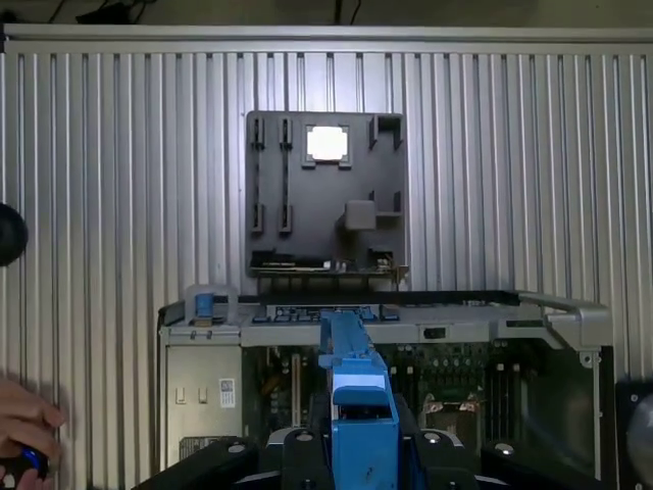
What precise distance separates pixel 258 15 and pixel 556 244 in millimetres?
1274

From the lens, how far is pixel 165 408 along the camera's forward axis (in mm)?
348

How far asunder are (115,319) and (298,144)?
12.73 inches

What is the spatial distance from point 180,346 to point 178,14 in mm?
1395

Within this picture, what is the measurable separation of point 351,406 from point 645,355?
613 mm

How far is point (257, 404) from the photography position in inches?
16.66

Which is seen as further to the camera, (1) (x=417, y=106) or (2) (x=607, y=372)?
(1) (x=417, y=106)

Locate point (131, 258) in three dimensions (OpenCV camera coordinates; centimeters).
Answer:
(-25.0, 1.2, 51.2)

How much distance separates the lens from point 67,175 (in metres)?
0.514

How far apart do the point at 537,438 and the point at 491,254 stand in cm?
23.2

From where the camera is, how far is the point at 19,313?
50.4 centimetres

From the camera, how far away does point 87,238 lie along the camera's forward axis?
514 millimetres

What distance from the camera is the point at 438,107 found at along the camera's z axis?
1.763ft

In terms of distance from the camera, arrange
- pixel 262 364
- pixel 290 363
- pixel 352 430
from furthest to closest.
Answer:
pixel 290 363 → pixel 262 364 → pixel 352 430

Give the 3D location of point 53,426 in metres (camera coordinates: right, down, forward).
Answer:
(-0.339, 0.220, 0.494)

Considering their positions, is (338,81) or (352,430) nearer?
(352,430)

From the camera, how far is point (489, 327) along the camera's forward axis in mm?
360

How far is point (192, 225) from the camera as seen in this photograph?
0.518 metres

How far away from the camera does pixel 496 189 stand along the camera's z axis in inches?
21.26

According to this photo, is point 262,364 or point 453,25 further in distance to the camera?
point 453,25

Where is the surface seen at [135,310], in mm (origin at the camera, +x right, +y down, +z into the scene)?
(-243, 78, 510)

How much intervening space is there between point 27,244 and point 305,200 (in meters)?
0.361

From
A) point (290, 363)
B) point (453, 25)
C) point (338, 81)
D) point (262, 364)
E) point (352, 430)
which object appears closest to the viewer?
point (352, 430)
